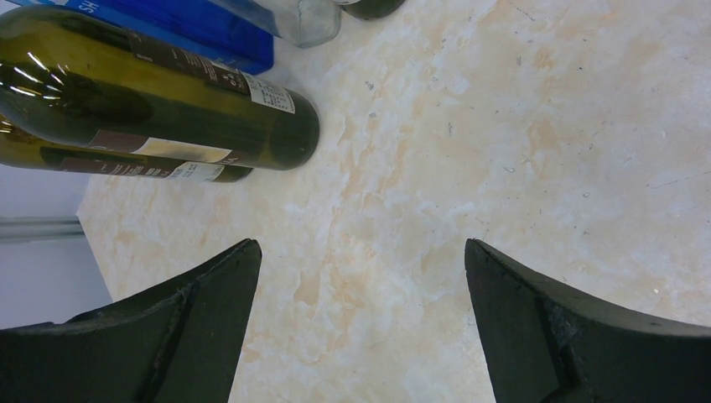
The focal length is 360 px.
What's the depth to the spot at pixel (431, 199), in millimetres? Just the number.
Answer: 268
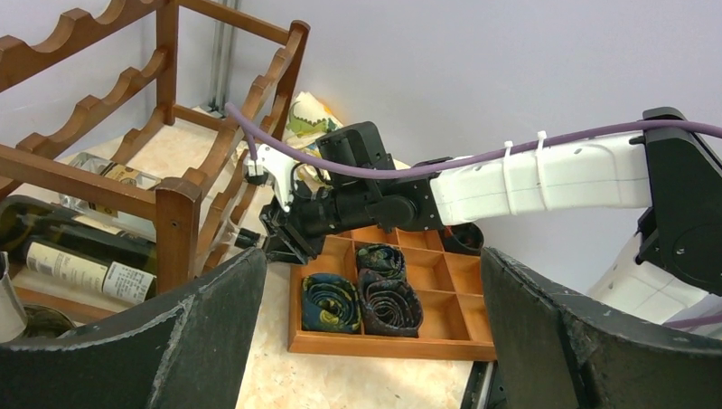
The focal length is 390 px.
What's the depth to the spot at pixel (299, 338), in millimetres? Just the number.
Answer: 486
